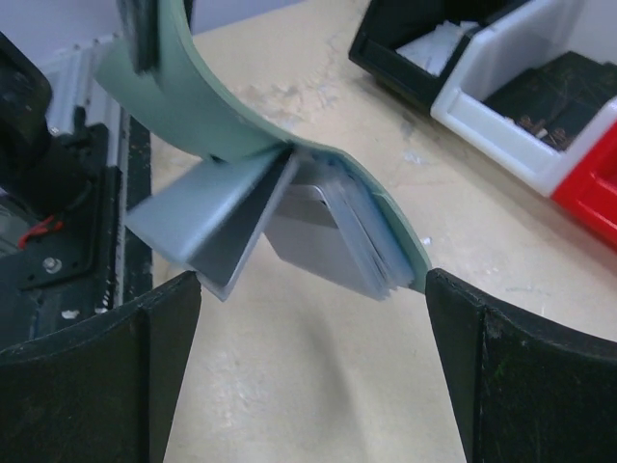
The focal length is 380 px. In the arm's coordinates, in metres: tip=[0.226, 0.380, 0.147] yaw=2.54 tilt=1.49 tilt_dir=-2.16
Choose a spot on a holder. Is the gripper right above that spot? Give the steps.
Holder: pixel (194, 107)
Where the gripper would land: (345, 367)
Gap right in the image ≈ -0.025 m
Gap up in the image ≈ 0.028 m
Image right, in the arm's axes = (cos(yaw), sin(yaw)) = (cos(2.54), sin(2.54)) = (-0.824, 0.566)
Image up, in the arm's axes = (-sin(yaw), cos(yaw)) = (-0.566, -0.824)
Move = gap right × image right + gap up × image up = -0.025 × (-0.824, 0.566) + 0.028 × (-0.566, -0.824) = (0.005, -0.037) m
New position = tip + move = (0.226, 0.380) + (0.005, -0.037) = (0.231, 0.343) m
Distance to move = √(0.005² + (-0.037)²) = 0.037 m
Lined up (within 0.02 m)? 0.037 ≥ 0.02, so no
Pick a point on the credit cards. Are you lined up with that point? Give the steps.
Credit cards: pixel (332, 241)
Where the gripper would land: (345, 367)
Gap right in the image ≈ 0.009 m (as if seen from straight overhead; perspective puts the point's pixel left of the landing spot)
Gap up in the image ≈ 0.013 m
Image right, in the arm's axes = (cos(yaw), sin(yaw)) = (cos(2.54), sin(2.54)) = (-0.824, 0.566)
Image up, in the arm's axes = (-sin(yaw), cos(yaw)) = (-0.566, -0.824)
Move = gap right × image right + gap up × image up = 0.009 × (-0.824, 0.566) + 0.013 × (-0.566, -0.824) = (-0.015, -0.006) m
New position = tip + move = (0.226, 0.380) + (-0.015, -0.006) = (0.211, 0.374) m
Distance to move = √((-0.015)² + (-0.006)²) = 0.016 m
Lined up (within 0.02 m)? 0.016 < 0.02, so yes
